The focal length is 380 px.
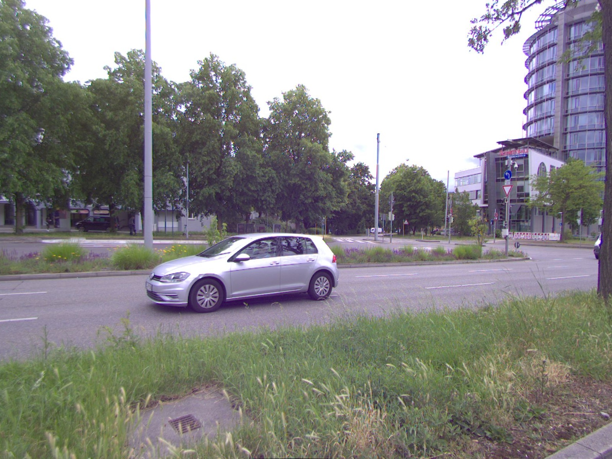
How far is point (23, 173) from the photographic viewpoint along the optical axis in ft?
81.1

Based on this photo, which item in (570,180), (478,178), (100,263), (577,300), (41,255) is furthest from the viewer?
(478,178)

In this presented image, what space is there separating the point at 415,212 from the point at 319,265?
57241 millimetres

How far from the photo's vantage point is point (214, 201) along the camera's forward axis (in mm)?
33293

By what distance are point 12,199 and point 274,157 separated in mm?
19859

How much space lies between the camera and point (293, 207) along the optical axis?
3533cm

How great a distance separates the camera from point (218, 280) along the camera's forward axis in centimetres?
706

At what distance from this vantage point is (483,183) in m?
73.1

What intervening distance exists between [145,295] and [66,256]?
6.15 metres

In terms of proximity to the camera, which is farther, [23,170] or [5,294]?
[23,170]

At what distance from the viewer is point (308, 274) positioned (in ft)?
26.8

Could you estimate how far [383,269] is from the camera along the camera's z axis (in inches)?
585

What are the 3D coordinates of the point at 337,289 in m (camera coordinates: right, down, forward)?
(0.71, 1.32, 8.63)

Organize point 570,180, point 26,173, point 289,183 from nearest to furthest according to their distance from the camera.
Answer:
point 26,173 → point 289,183 → point 570,180

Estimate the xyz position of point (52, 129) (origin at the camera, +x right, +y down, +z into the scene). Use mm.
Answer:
(-17353, -6536, 25357)

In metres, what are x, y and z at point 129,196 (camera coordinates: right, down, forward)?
(-13.50, -2.47, 28.47)

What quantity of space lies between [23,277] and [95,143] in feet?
75.9

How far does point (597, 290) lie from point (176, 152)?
2904cm

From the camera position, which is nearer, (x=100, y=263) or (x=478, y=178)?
(x=100, y=263)

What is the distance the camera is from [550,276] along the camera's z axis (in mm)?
13154

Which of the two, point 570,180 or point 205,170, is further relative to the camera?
point 570,180

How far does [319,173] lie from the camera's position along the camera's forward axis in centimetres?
3473

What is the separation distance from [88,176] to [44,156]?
3891mm
